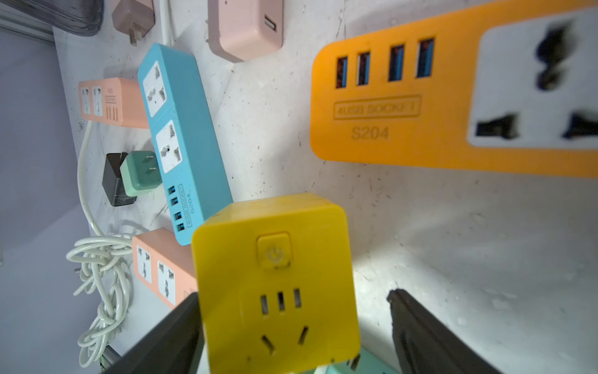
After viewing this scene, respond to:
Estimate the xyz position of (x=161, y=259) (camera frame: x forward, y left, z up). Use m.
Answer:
(0.209, 0.134, -0.071)

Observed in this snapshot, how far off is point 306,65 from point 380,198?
9.0 centimetres

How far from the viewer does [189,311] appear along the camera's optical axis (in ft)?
0.27

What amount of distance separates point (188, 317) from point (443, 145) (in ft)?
0.37

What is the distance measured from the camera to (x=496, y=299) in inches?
3.66

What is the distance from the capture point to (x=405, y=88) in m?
0.08

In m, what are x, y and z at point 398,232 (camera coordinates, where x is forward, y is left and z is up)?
(0.113, -0.055, -0.025)

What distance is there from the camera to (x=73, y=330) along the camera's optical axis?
48.0 centimetres

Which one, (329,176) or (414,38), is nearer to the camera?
(414,38)

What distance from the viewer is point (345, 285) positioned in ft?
0.24

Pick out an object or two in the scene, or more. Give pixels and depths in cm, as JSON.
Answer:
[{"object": "orange strip", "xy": [387, 107], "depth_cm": 8.3}, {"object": "yellow cube socket", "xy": [274, 278], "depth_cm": 7.2}]

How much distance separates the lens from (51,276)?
1.521 feet

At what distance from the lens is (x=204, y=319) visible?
0.232 feet

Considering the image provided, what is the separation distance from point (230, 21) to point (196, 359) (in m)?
0.17

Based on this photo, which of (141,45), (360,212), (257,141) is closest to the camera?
(360,212)

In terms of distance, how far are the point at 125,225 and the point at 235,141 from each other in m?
0.30

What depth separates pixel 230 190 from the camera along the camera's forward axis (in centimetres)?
18.5

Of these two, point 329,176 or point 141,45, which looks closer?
point 329,176
